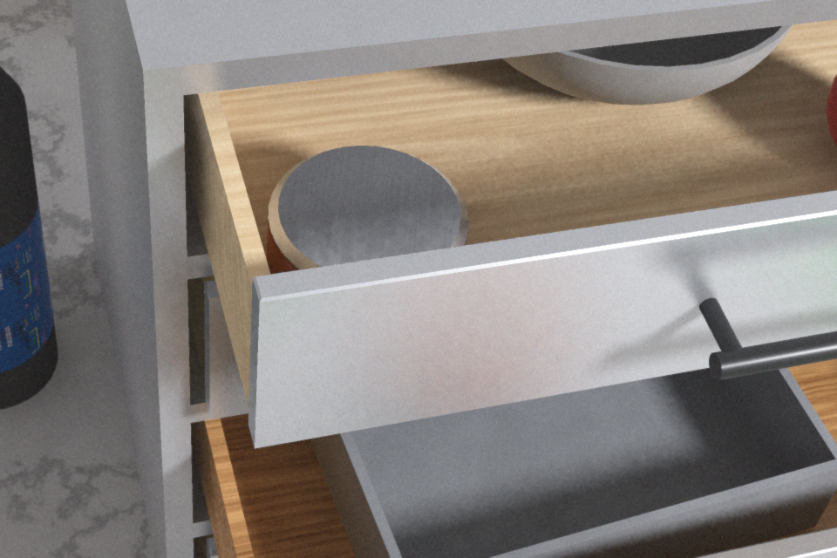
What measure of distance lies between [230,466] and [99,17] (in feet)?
0.759

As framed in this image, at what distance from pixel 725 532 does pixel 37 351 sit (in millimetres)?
461

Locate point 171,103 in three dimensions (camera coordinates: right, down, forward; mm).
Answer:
(-96, -68, 585)

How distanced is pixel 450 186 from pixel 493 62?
13.1 cm

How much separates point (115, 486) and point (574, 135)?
422mm

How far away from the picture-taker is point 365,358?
56.8 centimetres

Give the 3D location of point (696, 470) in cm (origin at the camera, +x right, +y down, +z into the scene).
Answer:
(16.1, 11.1, 87.2)

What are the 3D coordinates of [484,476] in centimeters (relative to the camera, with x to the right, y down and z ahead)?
(3.7, 11.2, 85.4)

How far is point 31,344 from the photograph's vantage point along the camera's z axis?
3.215 feet

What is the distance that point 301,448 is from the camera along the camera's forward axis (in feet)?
2.813

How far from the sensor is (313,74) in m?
0.596

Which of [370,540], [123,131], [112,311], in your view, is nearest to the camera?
[123,131]

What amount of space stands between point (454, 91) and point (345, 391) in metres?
0.213

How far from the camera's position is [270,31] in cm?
59.1

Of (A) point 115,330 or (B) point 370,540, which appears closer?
(B) point 370,540

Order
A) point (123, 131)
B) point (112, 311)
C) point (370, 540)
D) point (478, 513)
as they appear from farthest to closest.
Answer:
point (112, 311) → point (478, 513) → point (370, 540) → point (123, 131)

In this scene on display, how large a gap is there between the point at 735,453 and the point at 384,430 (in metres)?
0.206

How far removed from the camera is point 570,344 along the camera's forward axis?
0.600m

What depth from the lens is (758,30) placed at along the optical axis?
0.751 metres

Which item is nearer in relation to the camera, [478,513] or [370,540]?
[370,540]

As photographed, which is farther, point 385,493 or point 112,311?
point 112,311

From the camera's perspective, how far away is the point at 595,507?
2.782 ft

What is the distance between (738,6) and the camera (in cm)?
63.4
